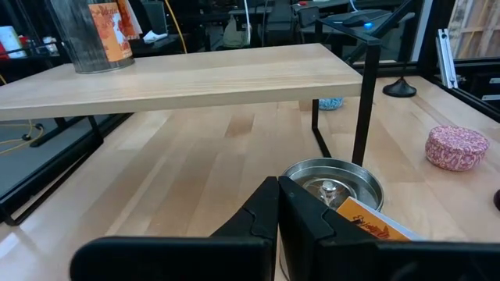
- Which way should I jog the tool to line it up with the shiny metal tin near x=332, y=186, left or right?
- Right, no doubt.
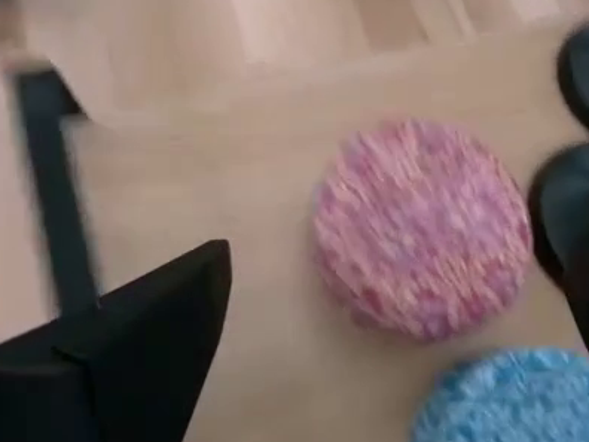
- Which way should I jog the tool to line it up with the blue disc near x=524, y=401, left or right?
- Right, no doubt.
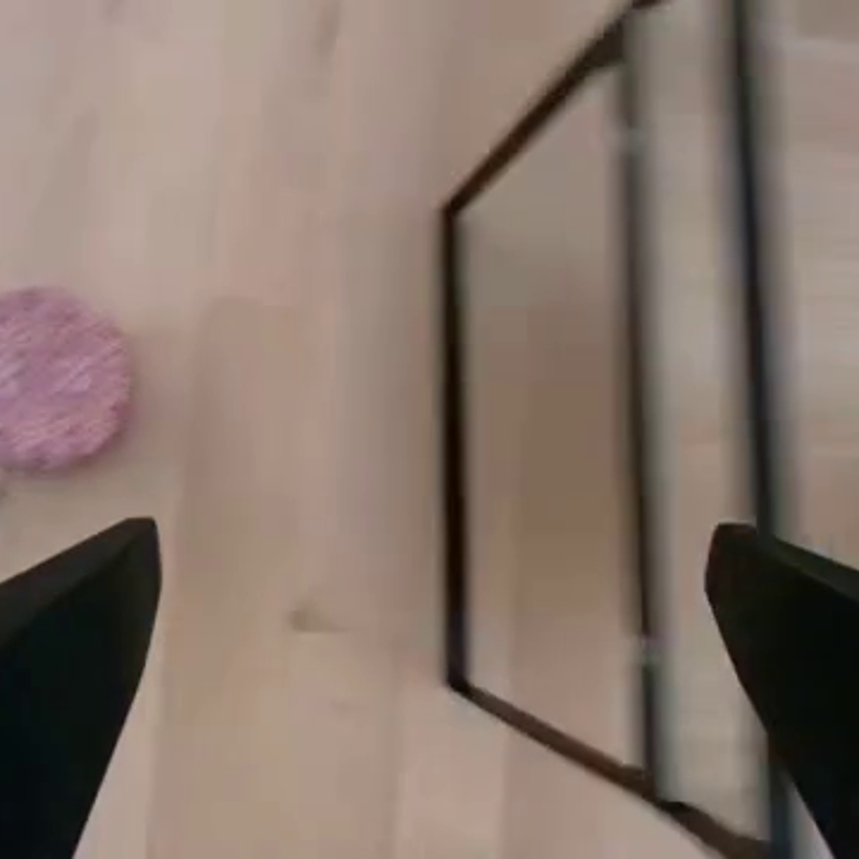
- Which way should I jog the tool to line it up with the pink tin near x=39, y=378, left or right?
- Left, no doubt.
